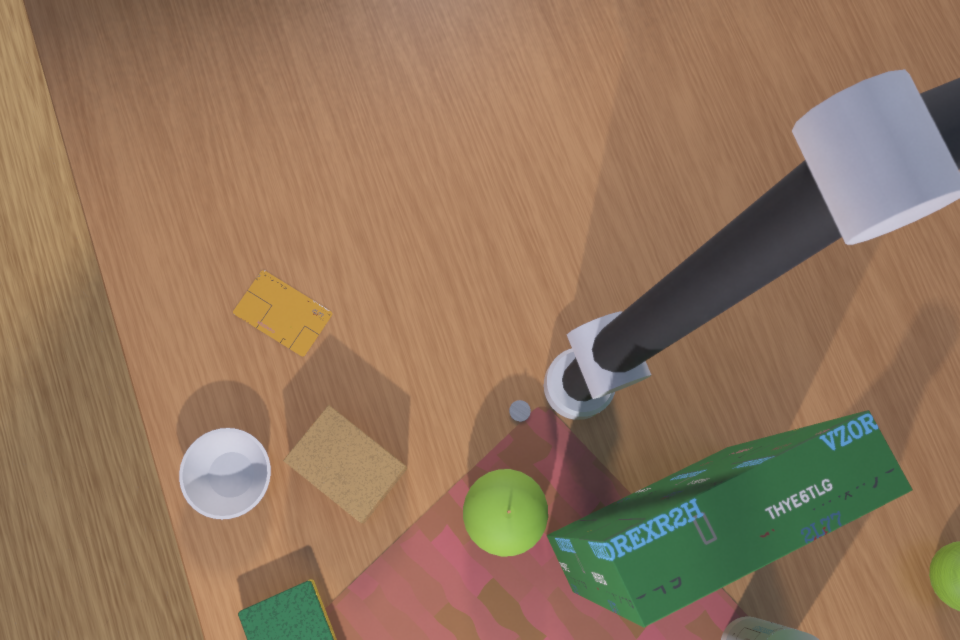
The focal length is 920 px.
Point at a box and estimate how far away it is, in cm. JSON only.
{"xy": [345, 464], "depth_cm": 85.2}
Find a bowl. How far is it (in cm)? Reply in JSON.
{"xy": [224, 473], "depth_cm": 88.5}
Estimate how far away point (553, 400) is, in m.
0.888
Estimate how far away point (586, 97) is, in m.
0.993
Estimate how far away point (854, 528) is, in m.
0.906
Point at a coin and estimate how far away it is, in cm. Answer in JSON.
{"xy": [519, 410], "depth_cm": 91.3}
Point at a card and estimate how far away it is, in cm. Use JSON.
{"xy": [282, 313], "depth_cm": 92.5}
